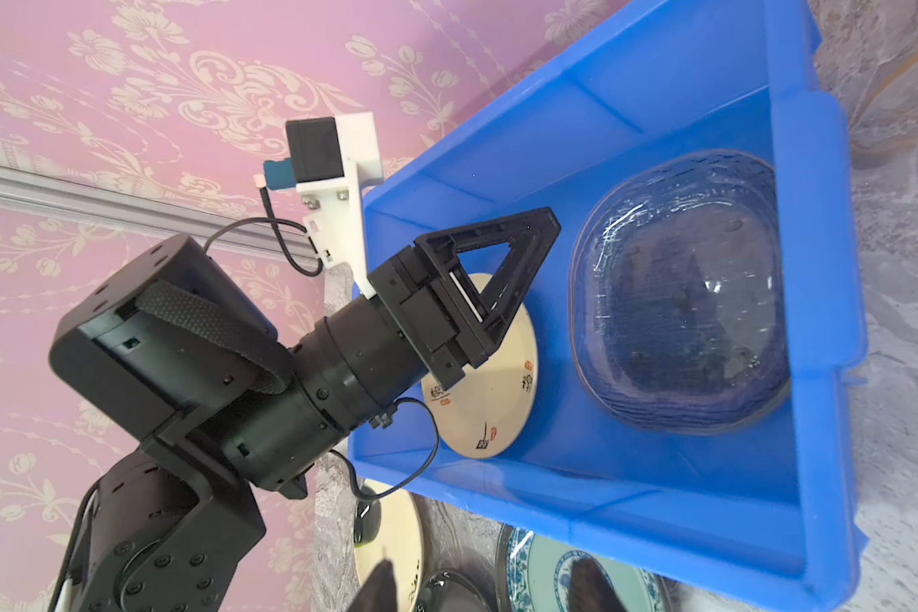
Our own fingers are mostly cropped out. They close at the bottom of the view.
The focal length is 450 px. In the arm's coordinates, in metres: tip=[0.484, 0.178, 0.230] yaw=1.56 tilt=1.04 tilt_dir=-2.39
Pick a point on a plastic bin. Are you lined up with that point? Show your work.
Plastic bin: pixel (728, 512)
Spot straight below the gripper: (799, 500)
Gap right in the picture: about -0.022 m
Gap up in the picture: about -0.005 m
Picture right, in the arm's axes = (cos(yaw), sin(yaw)) = (cos(1.56), sin(1.56)) = (0.011, 1.000)
Picture up, in the arm's axes = (-sin(yaw), cos(yaw)) = (-1.000, 0.011)
Move = gap right * picture right + gap up * picture up = -0.022 * (0.011, 1.000) + (-0.005) * (-1.000, 0.011) = (0.005, -0.022) m
Target = tip + move = (0.484, 0.178) + (0.005, -0.022) = (0.489, 0.156) m
Distance to move = sqrt(0.005^2 + (-0.022)^2) = 0.023 m
Lined up (within 0.02 m)? 0.023 >= 0.02, so no
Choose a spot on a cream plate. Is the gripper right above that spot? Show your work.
Cream plate: pixel (484, 409)
Spot straight below the gripper: (799, 500)
Gap right in the picture: about -0.233 m
Gap up in the picture: about 0.050 m
Picture right, in the arm's axes = (cos(yaw), sin(yaw)) = (cos(1.56), sin(1.56)) = (0.011, 1.000)
Picture up, in the arm's axes = (-sin(yaw), cos(yaw)) = (-1.000, 0.011)
Move = gap right * picture right + gap up * picture up = -0.233 * (0.011, 1.000) + 0.050 * (-1.000, 0.011) = (-0.053, -0.232) m
Target = tip + move = (0.484, 0.178) + (-0.053, -0.232) = (0.431, -0.054) m
Distance to move = sqrt((-0.053)^2 + (-0.232)^2) = 0.238 m
Lined up (within 0.02 m)? 0.238 >= 0.02, so no
